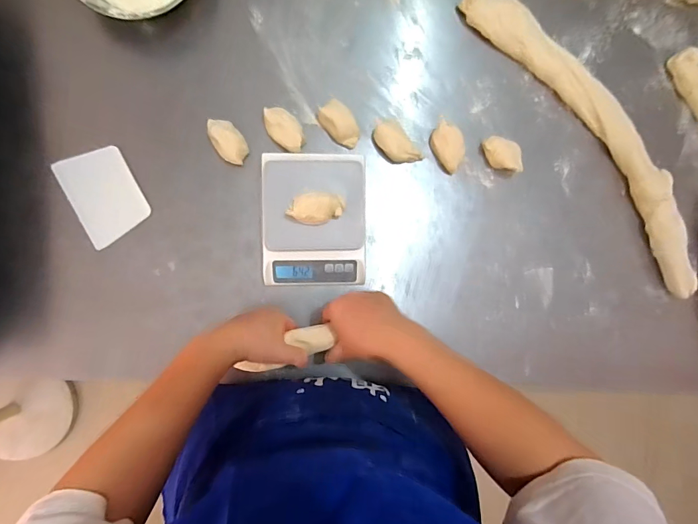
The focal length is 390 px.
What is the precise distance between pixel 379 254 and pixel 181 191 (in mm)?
302

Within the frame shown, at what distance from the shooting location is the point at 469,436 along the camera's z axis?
39.9 cm

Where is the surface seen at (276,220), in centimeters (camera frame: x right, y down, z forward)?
(-10.4, -5.8, 55.6)

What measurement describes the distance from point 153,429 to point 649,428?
185.2 centimetres

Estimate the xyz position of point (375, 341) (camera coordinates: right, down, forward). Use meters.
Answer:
(0.031, 0.095, 0.455)

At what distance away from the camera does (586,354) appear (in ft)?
2.040

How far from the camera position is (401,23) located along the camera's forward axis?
601 mm

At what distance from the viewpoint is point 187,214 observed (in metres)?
0.566

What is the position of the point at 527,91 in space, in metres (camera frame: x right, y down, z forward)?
(0.274, -0.259, 0.618)

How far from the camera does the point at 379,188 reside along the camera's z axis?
591mm

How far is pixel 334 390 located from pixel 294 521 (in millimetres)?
266

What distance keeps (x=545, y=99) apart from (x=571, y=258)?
9.75 inches

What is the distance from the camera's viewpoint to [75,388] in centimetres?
121.0

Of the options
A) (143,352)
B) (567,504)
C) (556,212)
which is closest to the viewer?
(567,504)

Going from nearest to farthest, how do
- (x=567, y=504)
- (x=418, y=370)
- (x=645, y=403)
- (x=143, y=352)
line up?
1. (x=567, y=504)
2. (x=418, y=370)
3. (x=143, y=352)
4. (x=645, y=403)

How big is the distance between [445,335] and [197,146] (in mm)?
460

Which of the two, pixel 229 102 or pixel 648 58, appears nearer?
pixel 229 102

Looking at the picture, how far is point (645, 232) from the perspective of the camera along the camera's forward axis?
0.621 meters

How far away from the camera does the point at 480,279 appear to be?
0.606m

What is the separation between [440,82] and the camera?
0.604 metres

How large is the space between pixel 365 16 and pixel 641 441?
5.991ft

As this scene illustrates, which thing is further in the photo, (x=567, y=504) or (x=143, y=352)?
(x=143, y=352)

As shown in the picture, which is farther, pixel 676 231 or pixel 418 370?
pixel 676 231
